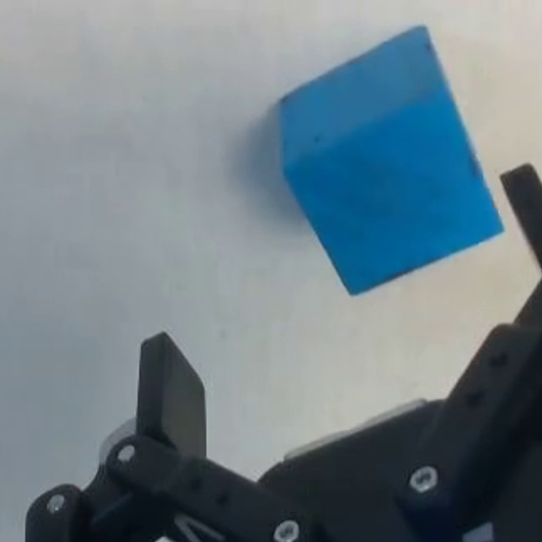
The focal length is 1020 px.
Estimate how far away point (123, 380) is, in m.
0.403
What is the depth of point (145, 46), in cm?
32.1
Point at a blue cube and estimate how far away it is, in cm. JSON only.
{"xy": [391, 160], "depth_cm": 28.3}
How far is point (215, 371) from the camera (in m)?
0.399
